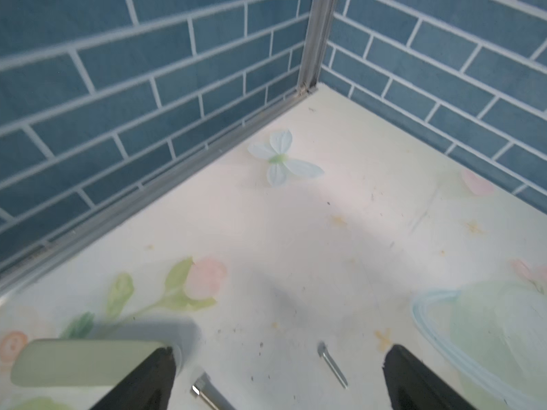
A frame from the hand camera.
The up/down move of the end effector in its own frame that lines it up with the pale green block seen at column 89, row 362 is 0.090 meters down.
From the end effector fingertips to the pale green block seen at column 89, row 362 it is 0.183 meters.
